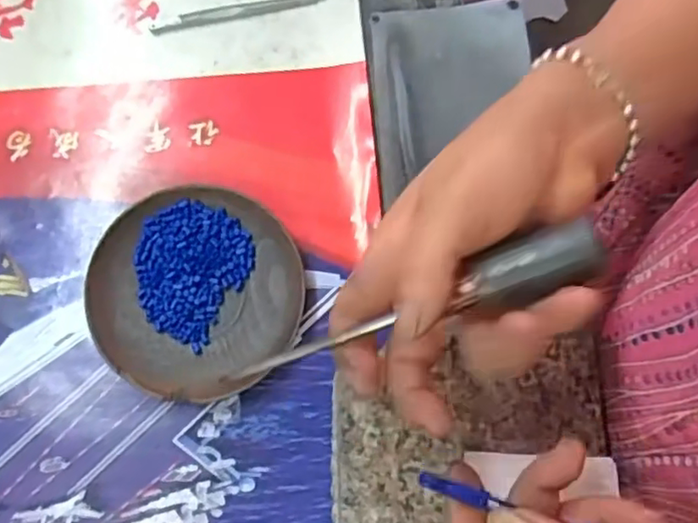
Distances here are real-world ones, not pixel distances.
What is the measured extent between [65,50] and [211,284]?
175 mm

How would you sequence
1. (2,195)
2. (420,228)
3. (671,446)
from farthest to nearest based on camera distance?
1. (2,195)
2. (671,446)
3. (420,228)

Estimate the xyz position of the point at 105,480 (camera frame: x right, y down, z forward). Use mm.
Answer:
(-129, 116, 325)

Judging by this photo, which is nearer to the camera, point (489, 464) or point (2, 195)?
point (489, 464)

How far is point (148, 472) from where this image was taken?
0.33 metres

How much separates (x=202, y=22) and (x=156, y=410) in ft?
0.77

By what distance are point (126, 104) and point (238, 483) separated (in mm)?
231

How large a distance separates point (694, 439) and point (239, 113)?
28.9 cm

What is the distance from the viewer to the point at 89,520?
1.045 ft

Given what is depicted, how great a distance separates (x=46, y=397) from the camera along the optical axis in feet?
1.09

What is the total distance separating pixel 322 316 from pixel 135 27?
21.6 centimetres

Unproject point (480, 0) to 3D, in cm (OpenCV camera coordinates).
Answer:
(7.8, -15.9, 40.9)

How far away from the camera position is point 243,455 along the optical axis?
1.095 feet

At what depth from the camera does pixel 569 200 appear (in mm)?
273

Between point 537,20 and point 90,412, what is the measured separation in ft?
3.73

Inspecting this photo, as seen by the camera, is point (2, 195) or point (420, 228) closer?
point (420, 228)

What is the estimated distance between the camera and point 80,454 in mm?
328

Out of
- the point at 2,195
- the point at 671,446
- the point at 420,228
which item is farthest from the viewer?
the point at 2,195

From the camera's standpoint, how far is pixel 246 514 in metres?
0.33

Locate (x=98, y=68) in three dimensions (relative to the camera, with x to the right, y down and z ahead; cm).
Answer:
(-15.3, -11.7, 38.4)

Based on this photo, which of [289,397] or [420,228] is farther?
[289,397]

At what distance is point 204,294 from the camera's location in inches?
13.57

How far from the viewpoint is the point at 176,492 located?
326 millimetres
